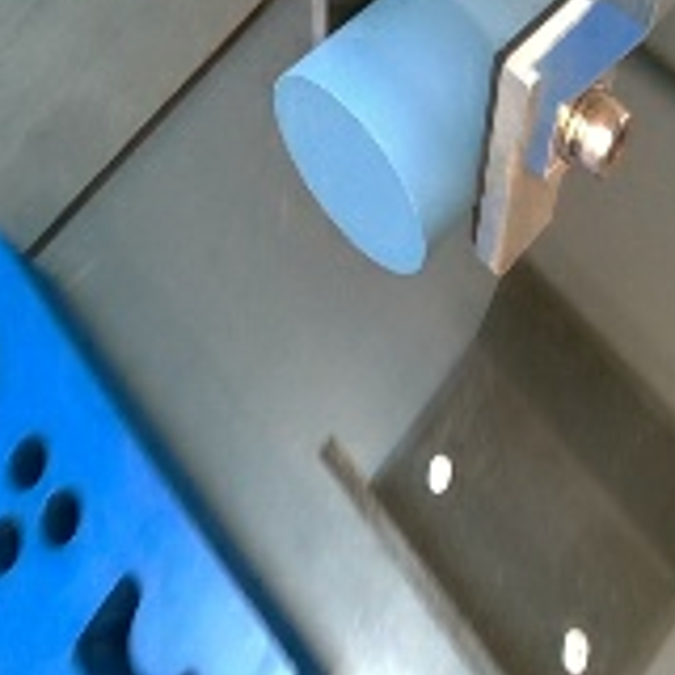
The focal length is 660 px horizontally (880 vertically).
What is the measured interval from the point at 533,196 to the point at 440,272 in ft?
0.651

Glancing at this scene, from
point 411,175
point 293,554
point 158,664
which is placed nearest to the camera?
point 411,175

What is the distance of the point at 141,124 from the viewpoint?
1.256ft

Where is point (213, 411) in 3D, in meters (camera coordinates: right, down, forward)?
(-0.061, 0.027, 0.334)

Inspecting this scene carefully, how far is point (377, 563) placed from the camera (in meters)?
0.297

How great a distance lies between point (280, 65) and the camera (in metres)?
0.382

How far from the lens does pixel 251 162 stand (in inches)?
14.52

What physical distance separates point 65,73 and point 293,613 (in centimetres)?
24.6

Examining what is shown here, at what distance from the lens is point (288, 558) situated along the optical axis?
12.06 inches

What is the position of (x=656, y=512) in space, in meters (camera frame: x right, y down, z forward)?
(0.128, 0.053, 0.260)

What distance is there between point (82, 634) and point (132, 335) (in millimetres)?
125

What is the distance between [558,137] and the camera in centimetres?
11.2

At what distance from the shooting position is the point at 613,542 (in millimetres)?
269

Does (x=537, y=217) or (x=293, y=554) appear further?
(x=293, y=554)

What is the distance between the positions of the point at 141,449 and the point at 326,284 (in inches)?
4.28

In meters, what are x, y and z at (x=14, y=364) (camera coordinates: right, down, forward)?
(-0.145, 0.009, 0.308)

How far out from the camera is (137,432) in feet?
0.970

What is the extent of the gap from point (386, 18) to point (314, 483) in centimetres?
20.6

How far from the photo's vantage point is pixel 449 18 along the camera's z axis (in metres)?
0.132

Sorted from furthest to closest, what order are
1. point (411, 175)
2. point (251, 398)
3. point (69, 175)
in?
point (69, 175), point (251, 398), point (411, 175)

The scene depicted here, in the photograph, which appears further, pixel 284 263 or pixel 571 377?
pixel 284 263

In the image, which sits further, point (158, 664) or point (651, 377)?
point (651, 377)
